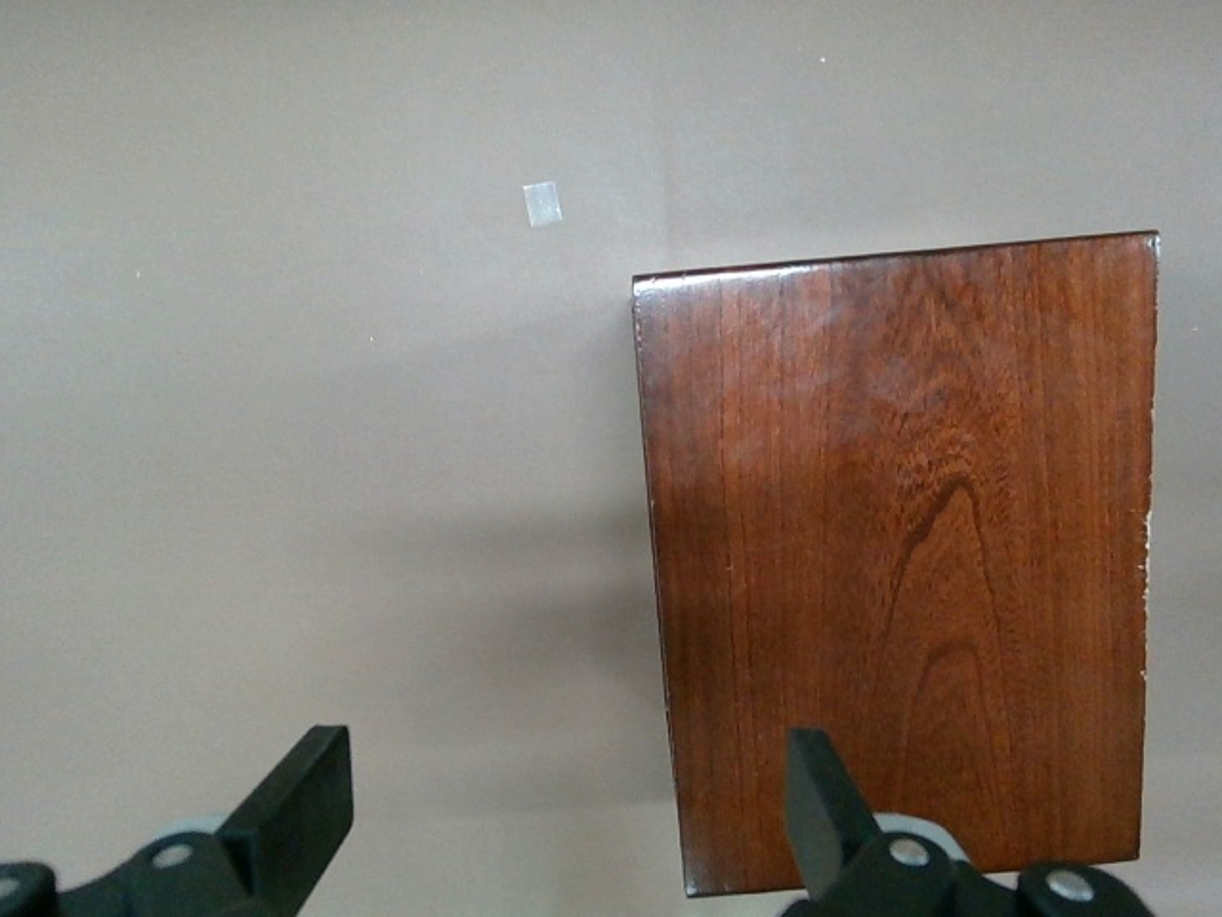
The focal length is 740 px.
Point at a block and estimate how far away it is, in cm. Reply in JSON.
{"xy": [898, 444], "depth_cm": 37.0}
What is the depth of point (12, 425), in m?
0.581
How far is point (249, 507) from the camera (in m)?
0.592
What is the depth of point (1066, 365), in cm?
36.4
